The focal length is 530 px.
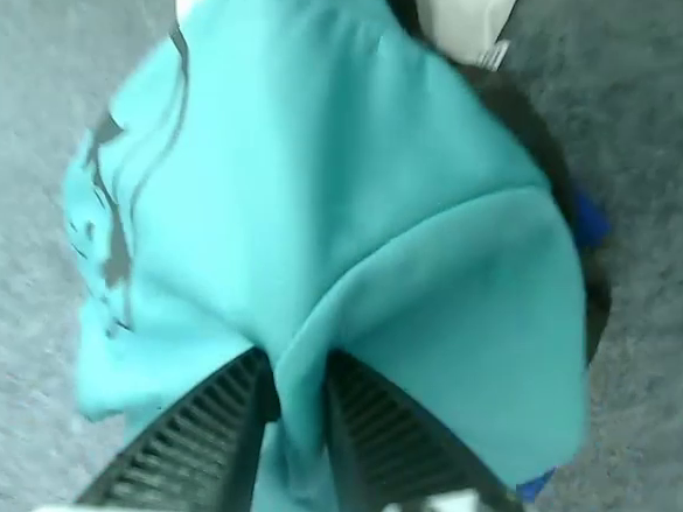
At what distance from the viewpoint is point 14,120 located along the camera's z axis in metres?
0.287

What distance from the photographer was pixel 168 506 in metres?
0.078

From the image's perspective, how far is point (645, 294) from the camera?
232 millimetres

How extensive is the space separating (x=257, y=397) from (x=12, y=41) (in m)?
0.285

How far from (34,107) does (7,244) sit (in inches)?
3.21

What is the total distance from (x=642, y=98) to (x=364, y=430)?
0.658 feet

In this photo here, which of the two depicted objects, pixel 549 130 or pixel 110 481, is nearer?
pixel 110 481

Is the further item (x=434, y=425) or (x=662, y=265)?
(x=662, y=265)

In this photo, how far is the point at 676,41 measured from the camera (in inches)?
8.64

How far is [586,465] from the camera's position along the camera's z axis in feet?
0.800

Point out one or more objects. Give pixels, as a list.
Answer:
- teal shirt (342, 191)

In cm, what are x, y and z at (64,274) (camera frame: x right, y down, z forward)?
(-15.6, 1.1, 29.4)

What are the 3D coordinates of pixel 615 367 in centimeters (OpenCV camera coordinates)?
(12.1, 5.0, 23.8)

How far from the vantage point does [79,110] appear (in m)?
0.278

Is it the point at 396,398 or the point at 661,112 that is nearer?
the point at 396,398

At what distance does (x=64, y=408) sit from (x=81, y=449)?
0.085ft

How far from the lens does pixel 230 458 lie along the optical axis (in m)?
0.089

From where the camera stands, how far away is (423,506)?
2.95 inches
